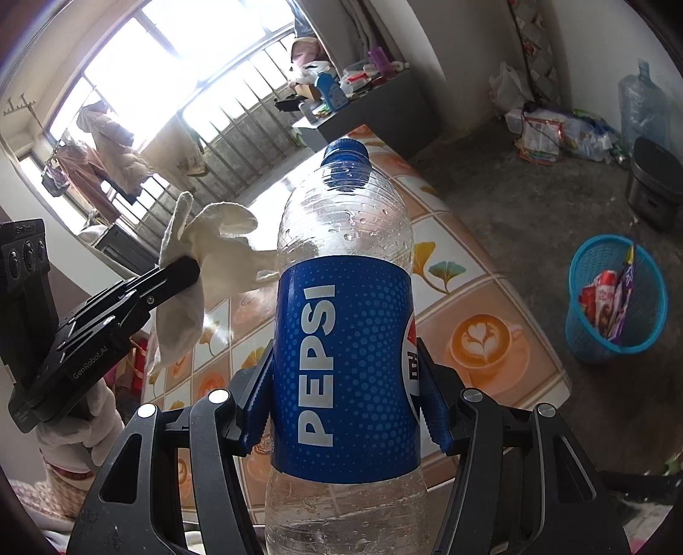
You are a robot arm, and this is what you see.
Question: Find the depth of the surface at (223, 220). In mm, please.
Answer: 161 mm

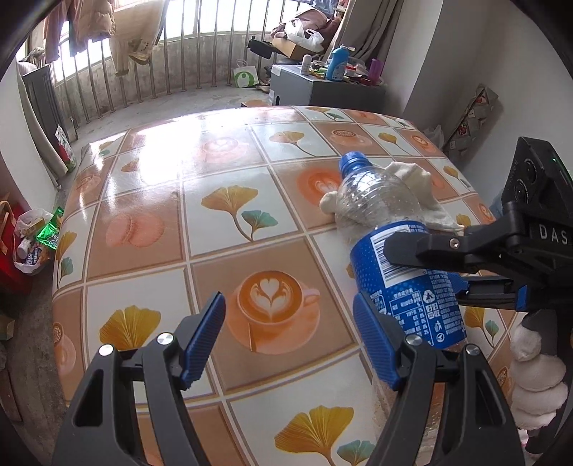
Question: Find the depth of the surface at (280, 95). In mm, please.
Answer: 963 mm

